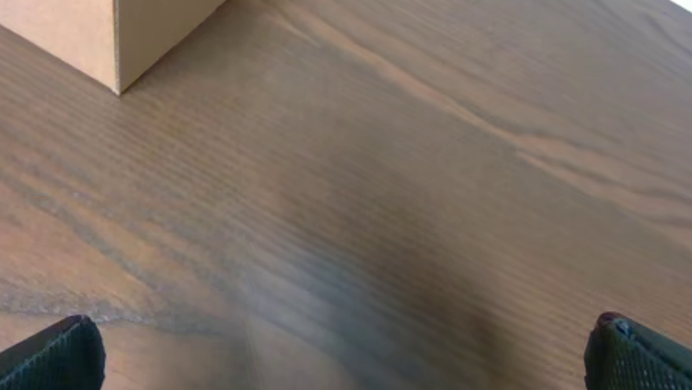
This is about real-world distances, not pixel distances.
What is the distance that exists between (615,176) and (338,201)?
0.669 feet

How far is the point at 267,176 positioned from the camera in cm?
24.4

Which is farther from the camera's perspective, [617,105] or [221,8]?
[617,105]

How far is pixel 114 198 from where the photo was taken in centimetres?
21.3

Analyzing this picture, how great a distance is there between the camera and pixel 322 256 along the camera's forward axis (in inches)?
9.13

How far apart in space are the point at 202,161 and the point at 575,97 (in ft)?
0.910

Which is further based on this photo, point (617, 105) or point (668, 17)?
point (668, 17)

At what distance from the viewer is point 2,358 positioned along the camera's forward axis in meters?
0.076

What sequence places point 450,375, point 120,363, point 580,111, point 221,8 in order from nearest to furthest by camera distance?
point 120,363 < point 450,375 < point 221,8 < point 580,111

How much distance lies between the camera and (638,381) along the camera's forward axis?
0.078m

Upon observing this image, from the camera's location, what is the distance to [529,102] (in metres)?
0.345

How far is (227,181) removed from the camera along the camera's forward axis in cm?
23.5

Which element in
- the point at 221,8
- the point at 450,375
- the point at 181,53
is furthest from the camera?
the point at 221,8

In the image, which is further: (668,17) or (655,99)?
(668,17)

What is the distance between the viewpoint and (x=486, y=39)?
1.211ft

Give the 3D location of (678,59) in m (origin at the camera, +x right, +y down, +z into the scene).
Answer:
(0.308, -0.126, 0.457)

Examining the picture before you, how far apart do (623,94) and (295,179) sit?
292 mm

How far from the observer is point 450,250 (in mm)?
259

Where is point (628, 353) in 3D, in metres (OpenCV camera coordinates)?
(0.046, 0.026, 0.082)

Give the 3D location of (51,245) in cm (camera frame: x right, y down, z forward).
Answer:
(-11.6, 2.0, 19.5)

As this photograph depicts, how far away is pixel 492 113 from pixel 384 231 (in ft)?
0.423

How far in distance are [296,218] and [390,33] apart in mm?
163

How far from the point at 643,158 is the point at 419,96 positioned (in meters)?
0.176
